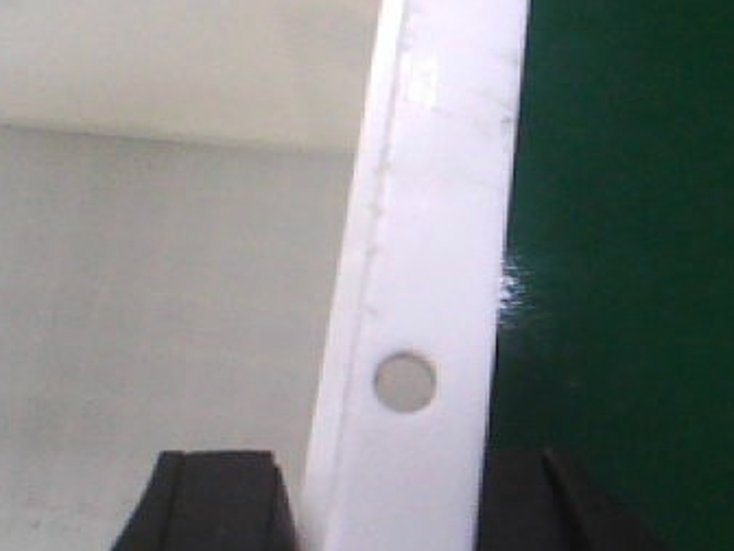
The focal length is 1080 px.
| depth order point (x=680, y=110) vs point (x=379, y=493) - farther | Point (x=680, y=110) |
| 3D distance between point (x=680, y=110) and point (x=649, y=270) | 0.074m |
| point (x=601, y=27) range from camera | 0.457m |
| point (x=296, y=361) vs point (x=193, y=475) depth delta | 0.238m |
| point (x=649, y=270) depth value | 0.410m |
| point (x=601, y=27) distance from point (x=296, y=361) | 0.211m |
